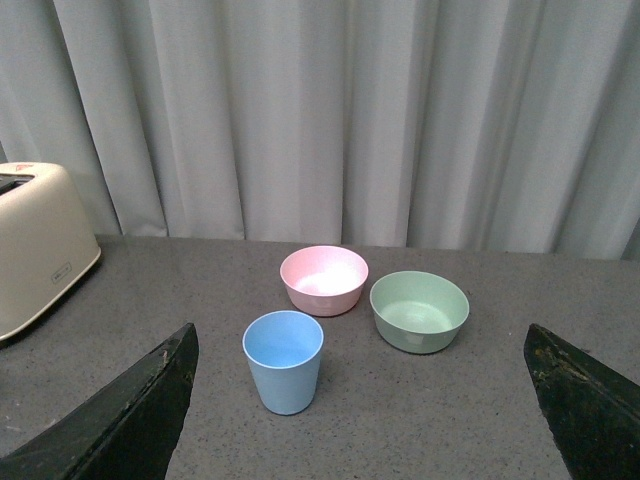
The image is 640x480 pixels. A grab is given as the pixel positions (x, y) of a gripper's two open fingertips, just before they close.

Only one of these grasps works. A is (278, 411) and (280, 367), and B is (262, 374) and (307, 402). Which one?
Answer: A

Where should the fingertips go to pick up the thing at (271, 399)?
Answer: [[242, 386], [330, 373]]

